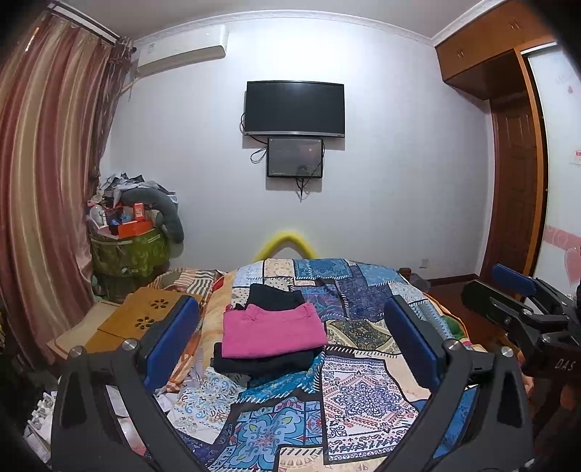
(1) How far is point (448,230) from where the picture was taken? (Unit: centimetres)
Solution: 177.7 centimetres
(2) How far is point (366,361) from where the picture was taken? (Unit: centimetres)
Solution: 47.2 centimetres
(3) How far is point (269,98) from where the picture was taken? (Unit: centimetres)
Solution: 141.1 centimetres
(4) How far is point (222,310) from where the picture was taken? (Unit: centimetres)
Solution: 73.6 centimetres
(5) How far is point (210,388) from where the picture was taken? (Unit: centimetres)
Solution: 41.7 centimetres
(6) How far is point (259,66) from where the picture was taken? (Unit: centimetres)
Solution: 139.6 centimetres
